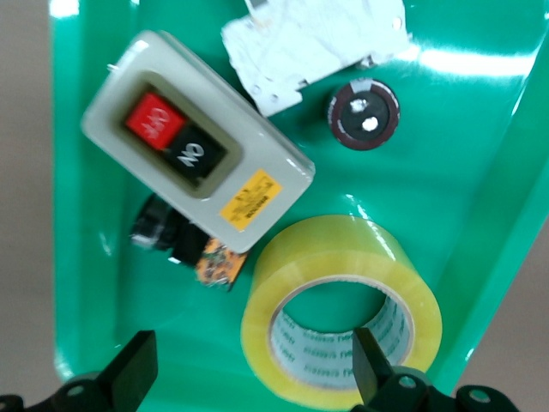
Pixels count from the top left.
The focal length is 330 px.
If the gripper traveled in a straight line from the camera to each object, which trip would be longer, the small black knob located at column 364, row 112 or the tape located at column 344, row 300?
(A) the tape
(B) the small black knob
A
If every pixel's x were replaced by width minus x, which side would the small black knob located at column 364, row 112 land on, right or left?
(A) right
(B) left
B
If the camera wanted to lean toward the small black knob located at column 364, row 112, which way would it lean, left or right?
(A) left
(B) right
B
